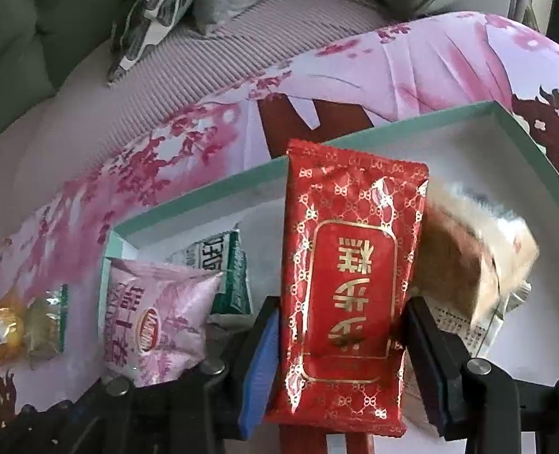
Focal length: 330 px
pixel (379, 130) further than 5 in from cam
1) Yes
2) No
1
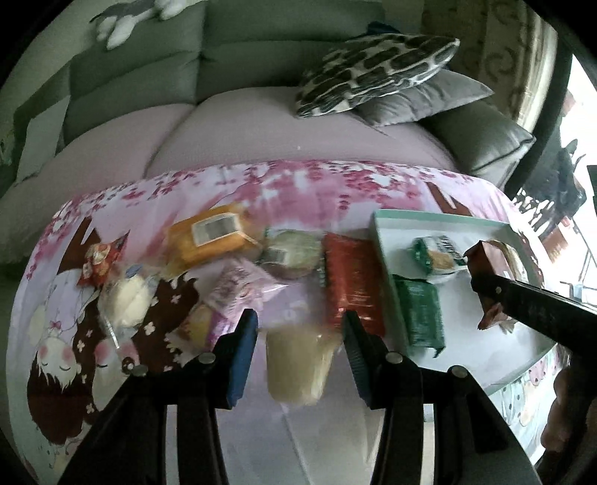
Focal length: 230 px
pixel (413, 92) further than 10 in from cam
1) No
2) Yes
2
